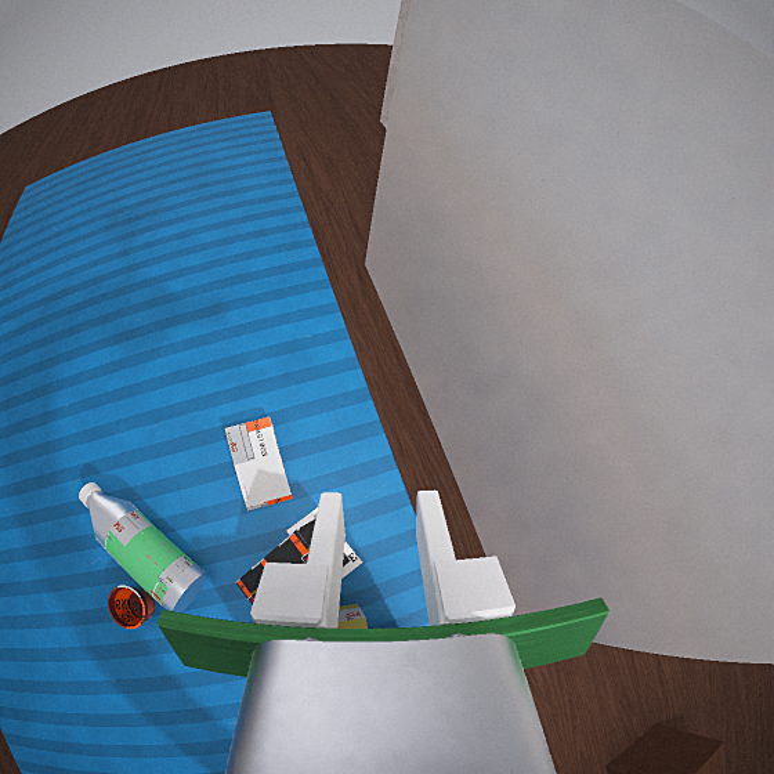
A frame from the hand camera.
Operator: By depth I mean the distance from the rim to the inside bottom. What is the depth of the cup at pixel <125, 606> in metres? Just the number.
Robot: 0.04
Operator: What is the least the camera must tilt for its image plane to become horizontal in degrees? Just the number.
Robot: 26
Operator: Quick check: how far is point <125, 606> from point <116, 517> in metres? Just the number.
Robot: 0.12
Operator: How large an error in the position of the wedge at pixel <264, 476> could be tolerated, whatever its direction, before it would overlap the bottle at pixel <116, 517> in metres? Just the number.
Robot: 0.09
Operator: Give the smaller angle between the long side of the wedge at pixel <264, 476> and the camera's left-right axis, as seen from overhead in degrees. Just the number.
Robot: 70
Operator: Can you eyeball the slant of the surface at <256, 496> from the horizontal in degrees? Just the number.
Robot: 16
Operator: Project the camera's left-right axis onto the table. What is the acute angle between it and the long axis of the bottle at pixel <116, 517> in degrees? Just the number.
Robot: 32
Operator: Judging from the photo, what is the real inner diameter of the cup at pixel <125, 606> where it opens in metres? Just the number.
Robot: 0.05
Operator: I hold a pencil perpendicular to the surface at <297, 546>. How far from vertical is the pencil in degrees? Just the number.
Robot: 38
